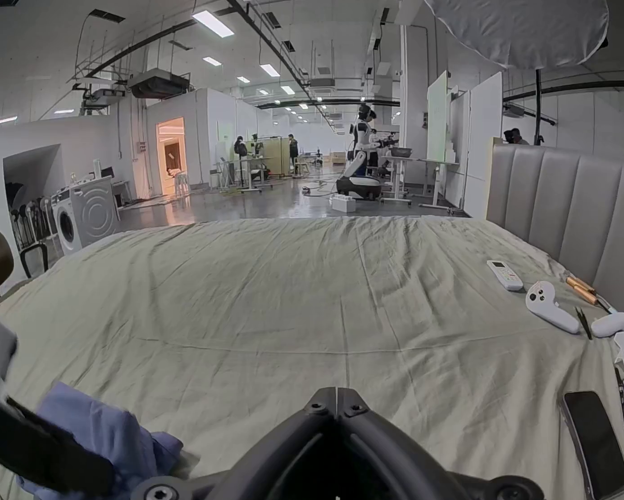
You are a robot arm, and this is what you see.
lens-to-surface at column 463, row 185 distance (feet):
10.1
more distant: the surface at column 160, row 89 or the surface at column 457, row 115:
surface at column 160, row 89
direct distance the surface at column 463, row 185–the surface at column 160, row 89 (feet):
24.0
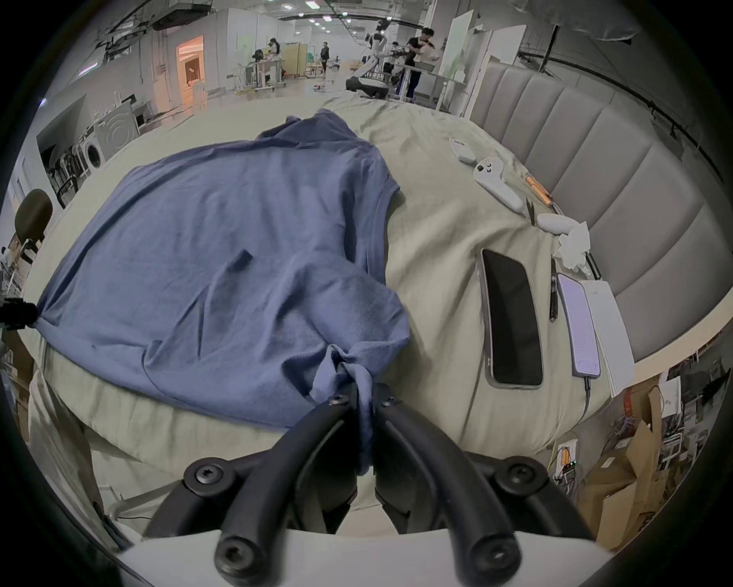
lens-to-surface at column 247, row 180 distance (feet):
0.9
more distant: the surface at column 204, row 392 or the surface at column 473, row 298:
surface at column 473, row 298
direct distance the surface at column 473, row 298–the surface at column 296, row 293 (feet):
0.6
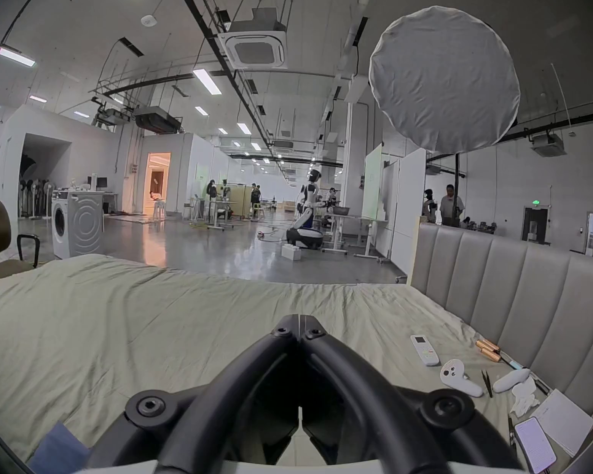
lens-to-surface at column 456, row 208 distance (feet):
3.9
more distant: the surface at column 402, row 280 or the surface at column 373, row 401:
surface at column 402, row 280
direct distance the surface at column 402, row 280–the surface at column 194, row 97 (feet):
26.4
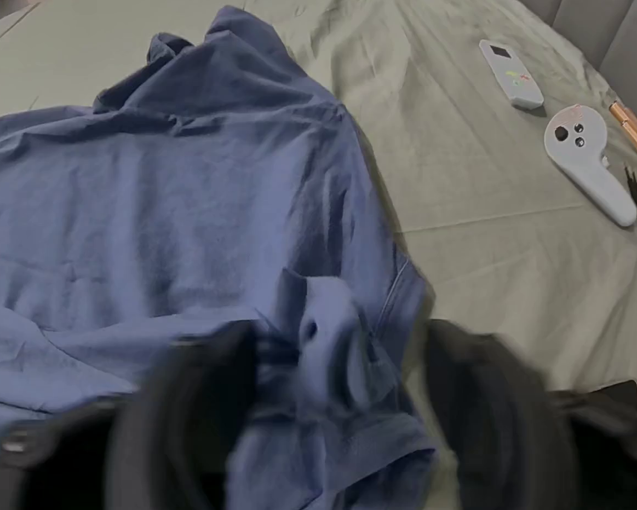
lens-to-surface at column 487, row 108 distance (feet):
0.9
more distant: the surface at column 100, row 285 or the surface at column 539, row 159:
surface at column 539, row 159
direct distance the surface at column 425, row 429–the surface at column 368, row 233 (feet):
0.4
